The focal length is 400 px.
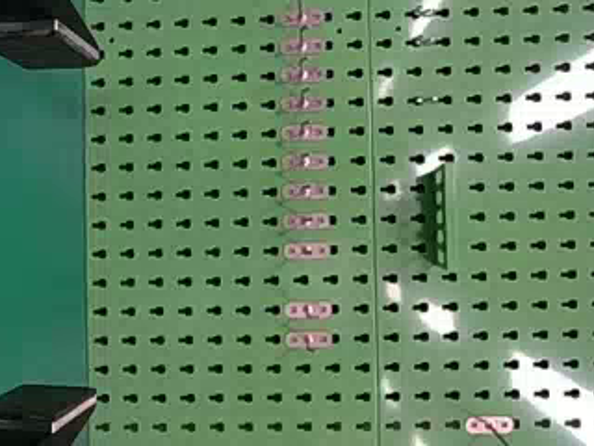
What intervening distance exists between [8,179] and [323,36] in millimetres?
529

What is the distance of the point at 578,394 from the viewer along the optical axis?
67.1 centimetres

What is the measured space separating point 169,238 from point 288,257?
0.682ft

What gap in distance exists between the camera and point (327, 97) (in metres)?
0.69

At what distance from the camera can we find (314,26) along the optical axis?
2.265 feet

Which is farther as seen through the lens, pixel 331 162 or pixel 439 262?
pixel 331 162

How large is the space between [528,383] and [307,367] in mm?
373

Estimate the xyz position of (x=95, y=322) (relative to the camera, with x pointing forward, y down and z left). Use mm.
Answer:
(696, 174, 351)

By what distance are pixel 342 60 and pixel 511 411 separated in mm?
659

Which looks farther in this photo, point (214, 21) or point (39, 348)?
point (214, 21)

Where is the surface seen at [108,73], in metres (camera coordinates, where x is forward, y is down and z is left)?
(0.704, -0.263, 0.331)

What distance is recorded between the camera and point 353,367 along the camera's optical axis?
2.277 ft

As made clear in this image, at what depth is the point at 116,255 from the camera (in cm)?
69.6

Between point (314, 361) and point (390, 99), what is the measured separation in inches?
18.72

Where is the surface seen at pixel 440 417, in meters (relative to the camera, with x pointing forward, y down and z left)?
(0.667, 0.328, -0.243)

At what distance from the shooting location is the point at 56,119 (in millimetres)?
632

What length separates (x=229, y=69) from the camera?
0.69 meters

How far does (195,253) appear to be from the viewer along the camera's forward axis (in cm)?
69.0

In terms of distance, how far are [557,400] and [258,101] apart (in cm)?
71.5

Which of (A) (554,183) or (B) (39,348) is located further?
(A) (554,183)

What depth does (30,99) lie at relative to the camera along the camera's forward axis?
0.58m
